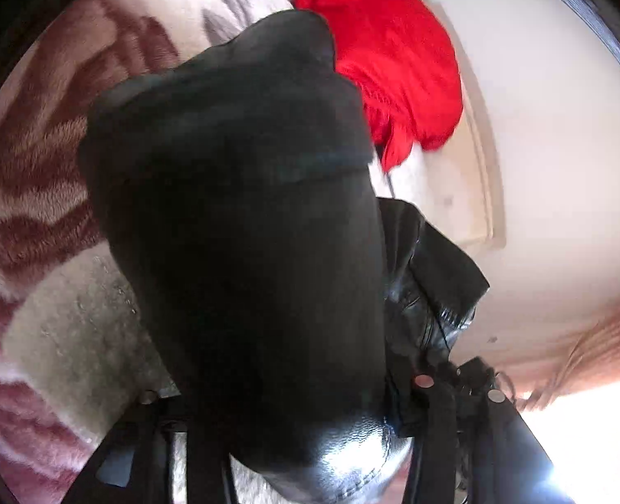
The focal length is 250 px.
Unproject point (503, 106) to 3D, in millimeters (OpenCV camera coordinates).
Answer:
(932, -731, 810)

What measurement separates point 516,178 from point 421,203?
2.064ft

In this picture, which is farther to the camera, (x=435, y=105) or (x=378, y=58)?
(x=435, y=105)

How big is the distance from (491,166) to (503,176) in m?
0.090

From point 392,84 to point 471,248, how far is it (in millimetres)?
1013

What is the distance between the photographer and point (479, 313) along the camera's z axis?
138.8cm

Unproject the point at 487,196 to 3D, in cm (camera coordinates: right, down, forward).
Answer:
(88.8, -29.4, 102.7)

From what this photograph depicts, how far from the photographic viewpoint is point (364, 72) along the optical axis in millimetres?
501

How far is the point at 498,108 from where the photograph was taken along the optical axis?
32.44 inches

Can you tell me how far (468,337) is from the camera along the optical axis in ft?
4.572

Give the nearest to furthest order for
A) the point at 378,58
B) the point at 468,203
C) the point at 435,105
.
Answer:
the point at 378,58
the point at 435,105
the point at 468,203

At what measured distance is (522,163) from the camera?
900 millimetres

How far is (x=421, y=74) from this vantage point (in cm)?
60.3

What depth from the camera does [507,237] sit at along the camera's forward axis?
109.7 centimetres

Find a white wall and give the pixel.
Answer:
(562, 172)

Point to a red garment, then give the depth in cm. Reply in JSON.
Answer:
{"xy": [398, 70], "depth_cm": 54.9}

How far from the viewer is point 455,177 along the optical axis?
3.424 ft

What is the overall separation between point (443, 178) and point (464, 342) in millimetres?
1069

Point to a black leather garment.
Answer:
(242, 234)
